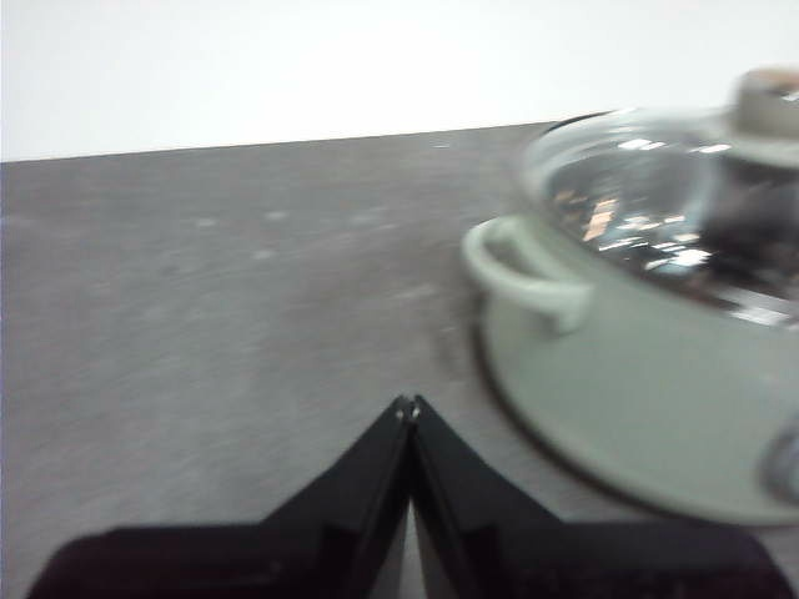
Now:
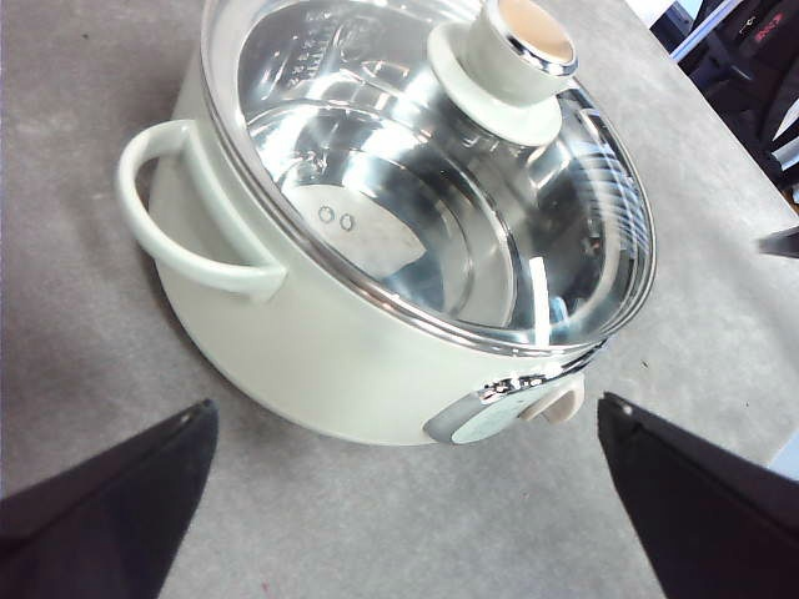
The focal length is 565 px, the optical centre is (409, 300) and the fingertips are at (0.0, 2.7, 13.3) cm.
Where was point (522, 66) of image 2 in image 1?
[795, 105]
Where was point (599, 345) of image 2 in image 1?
out of view
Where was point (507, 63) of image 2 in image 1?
[779, 108]
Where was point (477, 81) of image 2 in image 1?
[759, 134]
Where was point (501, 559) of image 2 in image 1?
out of view
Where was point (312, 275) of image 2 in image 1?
[619, 291]
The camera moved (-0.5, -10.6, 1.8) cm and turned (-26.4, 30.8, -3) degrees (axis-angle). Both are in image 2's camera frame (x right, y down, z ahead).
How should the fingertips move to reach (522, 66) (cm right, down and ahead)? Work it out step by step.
In image 1: (795, 105)
Lens distortion: small
Without the rotation = (795, 105) rotated by (26.4, -30.8, 3) degrees = (505, -166)
Parallax in y = -166 - 66 = -232 px
Pixels from centre = -166 - 300 = -466 px
Depth = (focal length * move down - pixels from centre * move ahead) / parallax = (565 * (-10.6) - (-466) * 1.8) / (-232) = (-5989 - (-838.8)) / (-232) = -5150.2 / (-232) = 22.2 cm
Right of the camera = (x - centre x) * depth / focal length = (522 - 409) * 22.2 / 565 = 4.4 cm
Down from the camera = (y - centre y) * depth / focal length = (66 - 300) * 22.2 / 565 = -9.2 cm
Offset = (right, down, depth) - fingertips = (4.4, -9.2, 22.2) - (0.0, 2.7, 13.3) = (4.4, -11.9, 8.9) cm
Is that point where the fingertips would close? no
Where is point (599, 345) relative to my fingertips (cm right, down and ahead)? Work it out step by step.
In image 1: out of view, so can't triangulate
Depth ≈ 25.4 cm
Right of the camera = (x - centre x) * depth / focal length = (599 - 409) * 25.4 / 565 = 8.5 cm
Down from the camera = (y - centre y) * depth / focal length = (345 - 300) * 25.4 / 565 = 2.0 cm
Offset = (right, down, depth) - fingertips = (8.5, 2.0, 25.4) - (0.0, 2.7, 13.3) = (8.5, -0.7, 12.1) cm
Is that point where the fingertips would close? no
